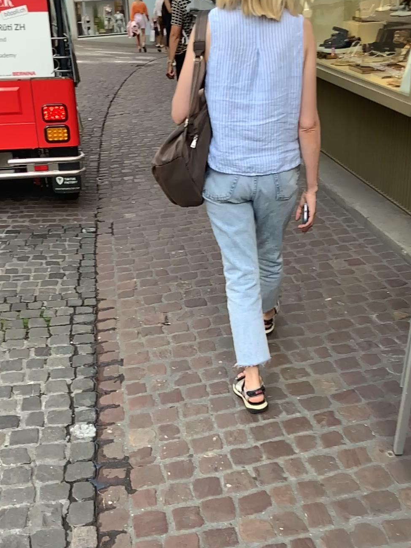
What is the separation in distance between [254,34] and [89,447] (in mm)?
1486

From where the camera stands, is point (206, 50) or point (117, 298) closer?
point (206, 50)

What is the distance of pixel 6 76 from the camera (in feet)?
14.2

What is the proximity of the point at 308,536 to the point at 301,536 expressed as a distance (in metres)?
0.02

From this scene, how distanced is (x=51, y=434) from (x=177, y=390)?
53 centimetres

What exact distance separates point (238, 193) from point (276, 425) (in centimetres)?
84

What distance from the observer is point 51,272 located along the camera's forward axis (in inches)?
152

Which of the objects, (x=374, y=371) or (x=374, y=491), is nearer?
(x=374, y=491)

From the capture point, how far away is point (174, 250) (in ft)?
13.5

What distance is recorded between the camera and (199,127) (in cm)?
227

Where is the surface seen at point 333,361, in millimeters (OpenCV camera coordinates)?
(532, 365, 2786)

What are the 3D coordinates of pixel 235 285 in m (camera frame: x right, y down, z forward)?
(0.11, 0.04, 2.43)

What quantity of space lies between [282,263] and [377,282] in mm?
574

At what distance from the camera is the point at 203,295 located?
351cm

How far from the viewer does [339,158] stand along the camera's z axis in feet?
15.2

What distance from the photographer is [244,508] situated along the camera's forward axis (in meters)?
2.05

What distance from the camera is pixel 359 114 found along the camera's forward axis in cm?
406

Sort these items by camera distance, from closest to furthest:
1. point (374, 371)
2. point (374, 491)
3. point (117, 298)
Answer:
point (374, 491)
point (374, 371)
point (117, 298)

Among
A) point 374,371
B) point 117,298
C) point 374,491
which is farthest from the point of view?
point 117,298

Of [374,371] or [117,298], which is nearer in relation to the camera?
[374,371]

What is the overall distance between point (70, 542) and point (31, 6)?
3.40 metres

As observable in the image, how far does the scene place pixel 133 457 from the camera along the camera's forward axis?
2.32 meters

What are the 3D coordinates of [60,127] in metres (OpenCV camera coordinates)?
(-0.95, -0.96, 4.53)
